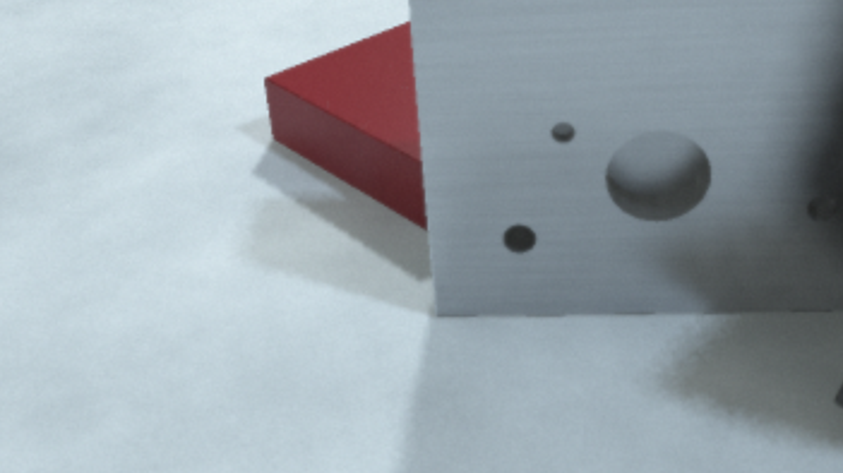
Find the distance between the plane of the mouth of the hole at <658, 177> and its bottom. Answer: 1.0 centimetres
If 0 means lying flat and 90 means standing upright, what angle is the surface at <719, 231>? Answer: 90 degrees
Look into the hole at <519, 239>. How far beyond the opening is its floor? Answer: 1.0 centimetres
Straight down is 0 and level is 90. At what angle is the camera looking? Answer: 58 degrees
